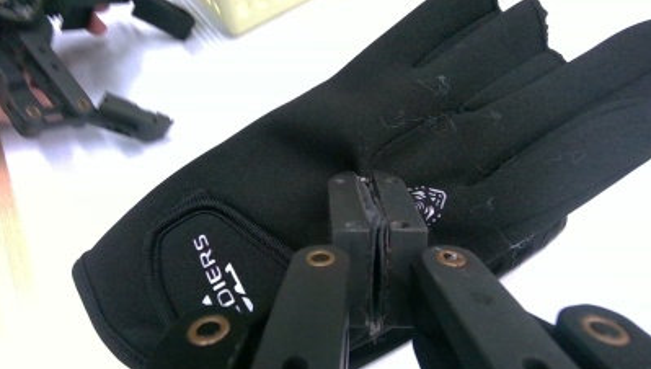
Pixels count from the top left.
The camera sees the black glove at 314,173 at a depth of 7 inches.
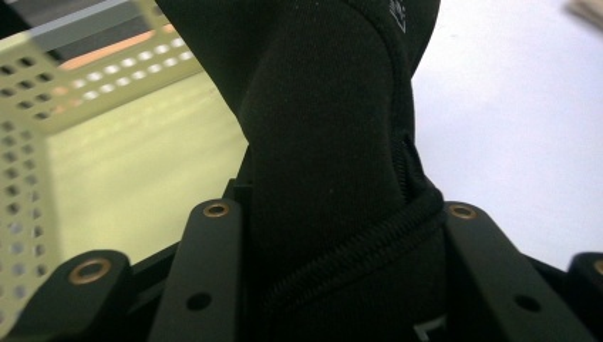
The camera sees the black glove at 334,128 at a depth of 3 inches.
